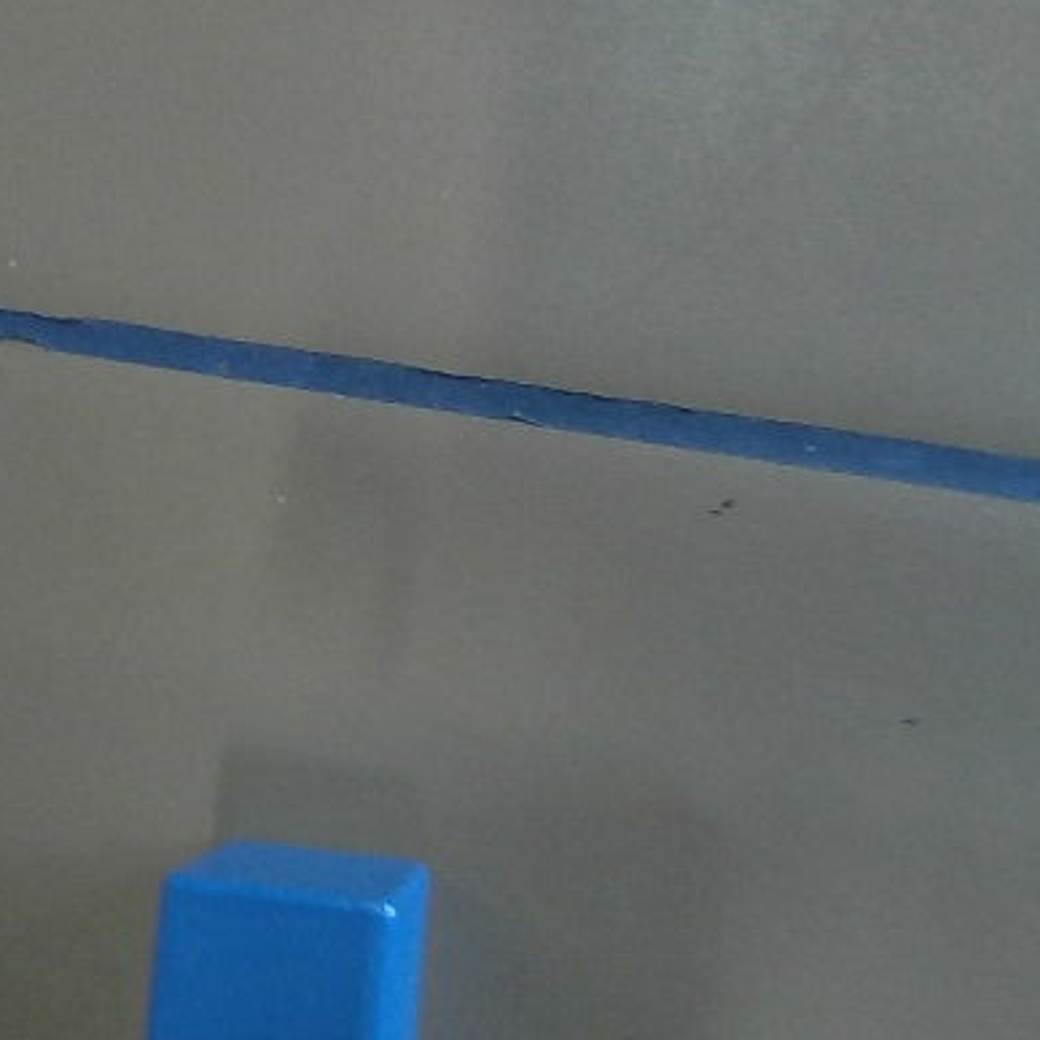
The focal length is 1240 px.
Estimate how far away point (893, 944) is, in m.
0.29
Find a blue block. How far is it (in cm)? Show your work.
Pixel: (288, 952)
Opposite edges: (155, 983), (414, 1011)
Apparent span = √((414 - 155)² + (1011 - 983)²) = 261 px
True span ≈ 5.6 cm
Depth = focal length × true span / apparent span = 1240 × 5.6 / 261 = 26.6 cm
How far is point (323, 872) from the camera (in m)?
0.27
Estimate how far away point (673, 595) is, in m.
0.30
